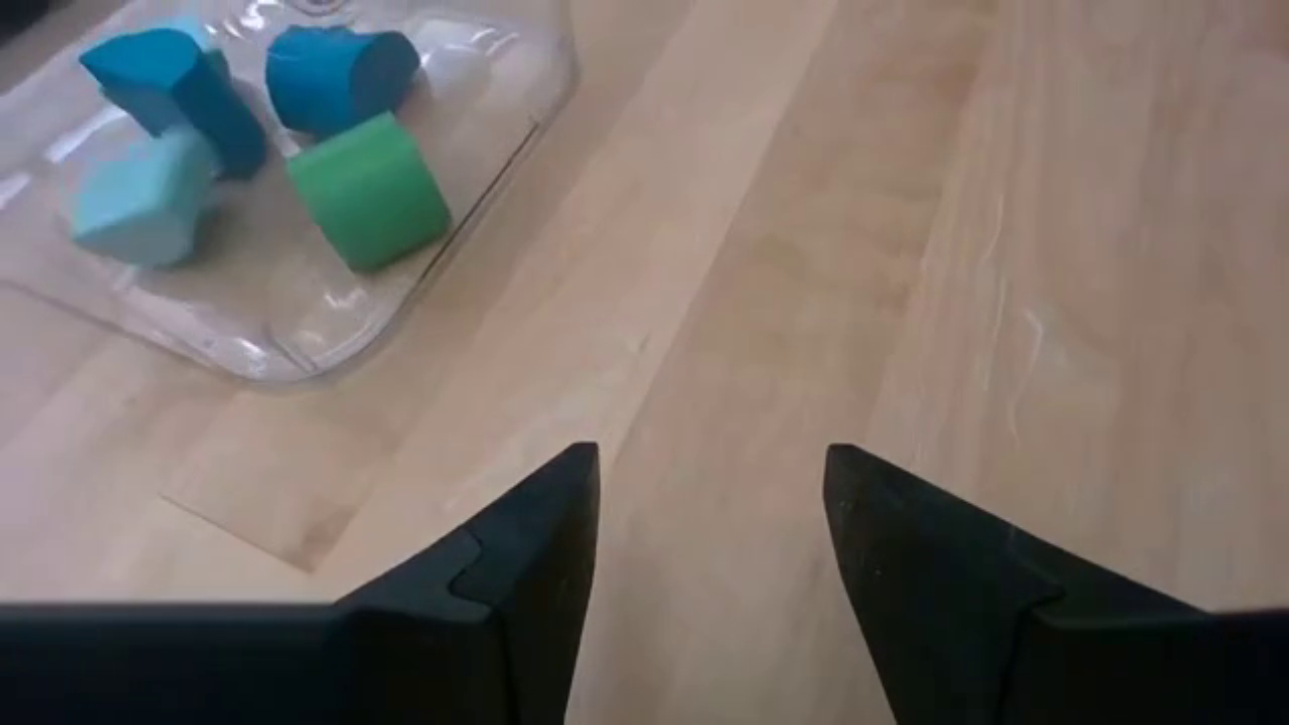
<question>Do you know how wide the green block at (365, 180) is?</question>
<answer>Looks like 2.9 cm.</answer>
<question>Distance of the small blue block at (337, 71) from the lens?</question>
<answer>I'd say 18.5 cm.</answer>
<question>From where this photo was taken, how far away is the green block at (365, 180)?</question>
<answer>About 16.0 cm.</answer>
